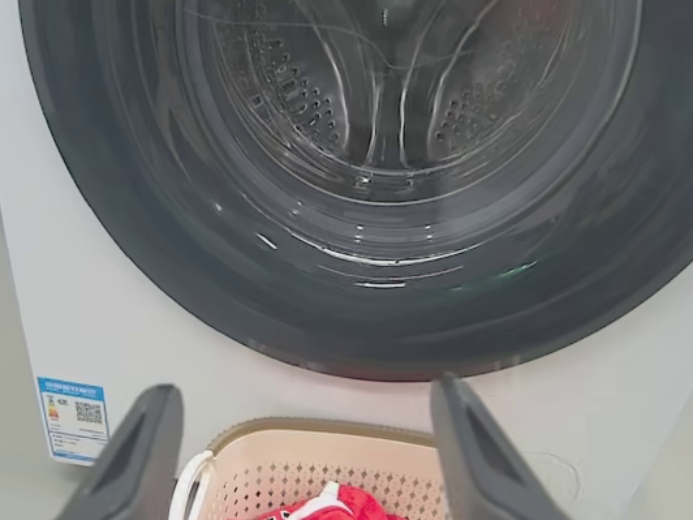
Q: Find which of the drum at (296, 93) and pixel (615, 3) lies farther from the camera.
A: drum at (296, 93)
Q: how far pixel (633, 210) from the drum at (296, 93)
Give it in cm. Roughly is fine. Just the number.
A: 25
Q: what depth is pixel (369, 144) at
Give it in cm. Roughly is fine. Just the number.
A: 51
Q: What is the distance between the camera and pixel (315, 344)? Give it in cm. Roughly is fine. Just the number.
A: 49
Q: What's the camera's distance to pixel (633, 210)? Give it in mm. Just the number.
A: 442
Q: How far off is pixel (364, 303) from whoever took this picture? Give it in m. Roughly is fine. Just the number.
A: 0.49
